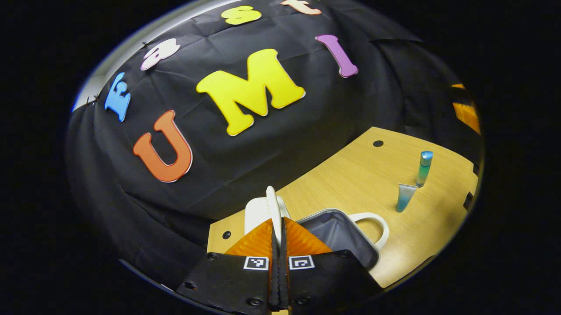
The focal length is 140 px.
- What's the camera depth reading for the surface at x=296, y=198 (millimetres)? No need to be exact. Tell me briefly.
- The camera depth at the surface at x=296, y=198 is 516 mm.
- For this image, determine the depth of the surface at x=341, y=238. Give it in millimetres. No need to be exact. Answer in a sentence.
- The surface at x=341, y=238 has a depth from the camera of 271 mm.
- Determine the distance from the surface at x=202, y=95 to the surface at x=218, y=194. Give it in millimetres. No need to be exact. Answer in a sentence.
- Measured point to point, the surface at x=202, y=95 and the surface at x=218, y=194 are 470 mm apart.
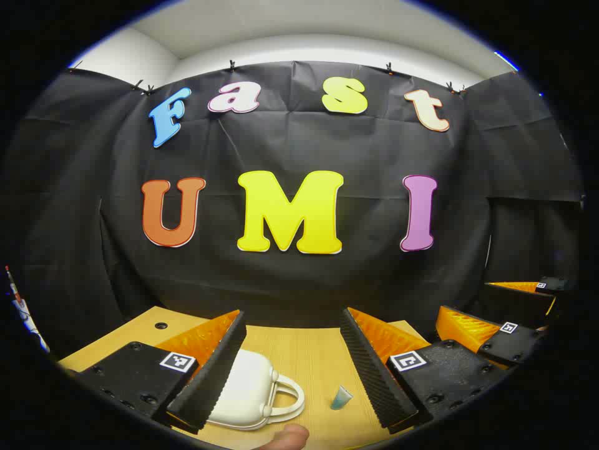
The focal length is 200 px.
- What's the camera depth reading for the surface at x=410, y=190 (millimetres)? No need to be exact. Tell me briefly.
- The camera depth at the surface at x=410, y=190 is 615 mm.
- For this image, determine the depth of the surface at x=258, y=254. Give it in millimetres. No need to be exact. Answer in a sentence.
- The surface at x=258, y=254 has a depth from the camera of 617 mm.
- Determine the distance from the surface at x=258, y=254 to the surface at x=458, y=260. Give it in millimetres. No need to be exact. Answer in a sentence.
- Measured point to point, the surface at x=258, y=254 and the surface at x=458, y=260 are 775 mm apart.
